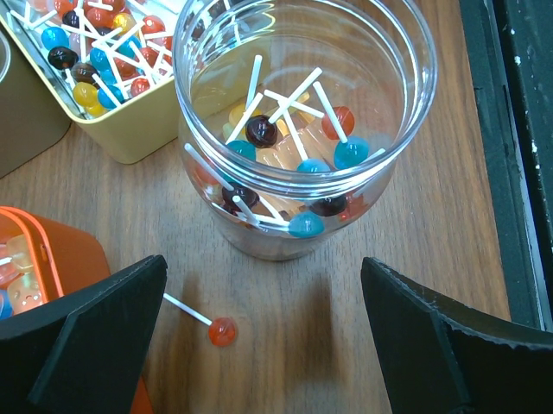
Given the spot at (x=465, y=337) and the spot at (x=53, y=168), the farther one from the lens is the spot at (x=53, y=168).
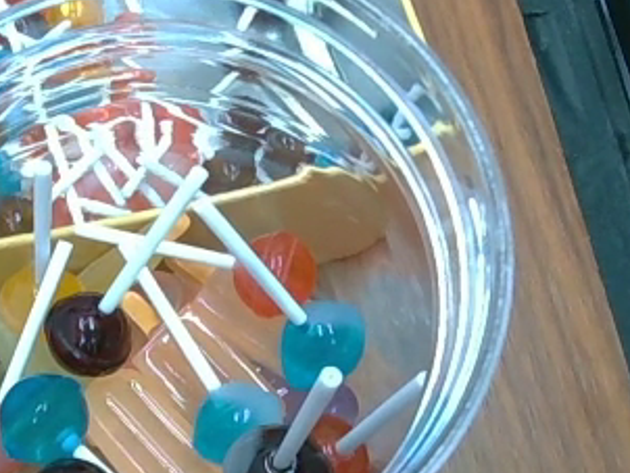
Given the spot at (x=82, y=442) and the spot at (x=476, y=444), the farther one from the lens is the spot at (x=476, y=444).
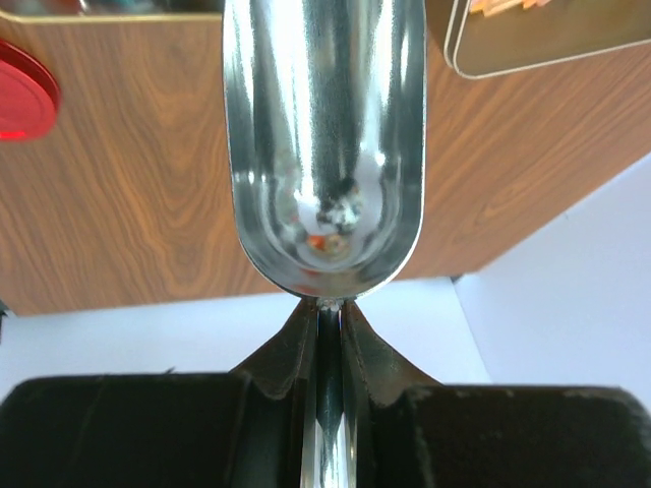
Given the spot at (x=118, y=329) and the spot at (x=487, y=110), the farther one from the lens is the spot at (x=118, y=329).
